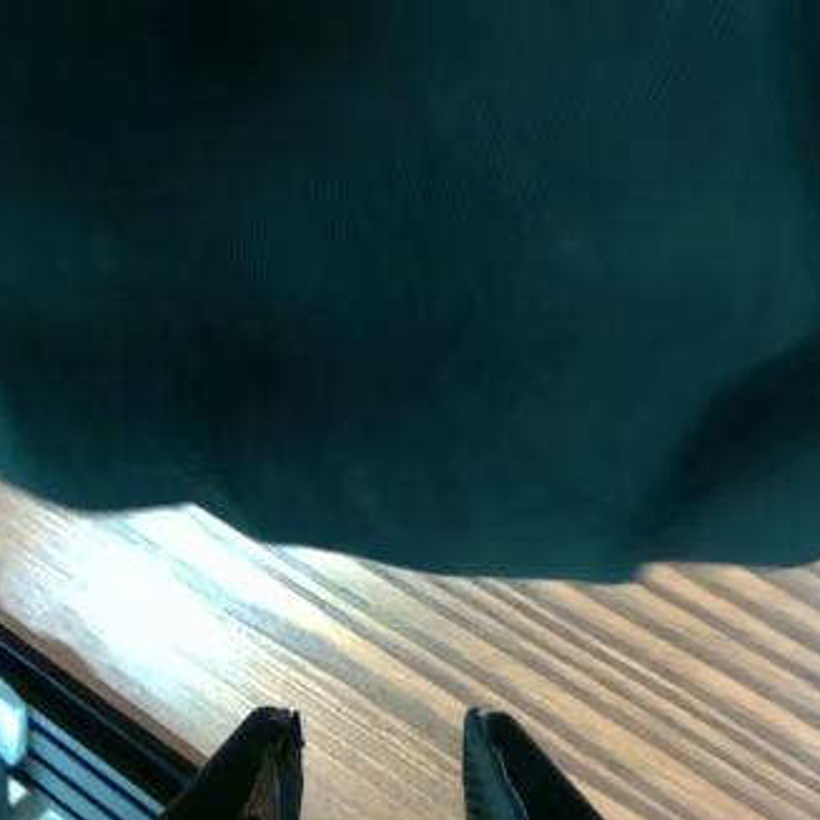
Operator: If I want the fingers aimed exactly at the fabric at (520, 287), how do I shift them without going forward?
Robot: right by 0.027 m, then up by 0.033 m
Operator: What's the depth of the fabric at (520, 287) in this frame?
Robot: 0.162 m
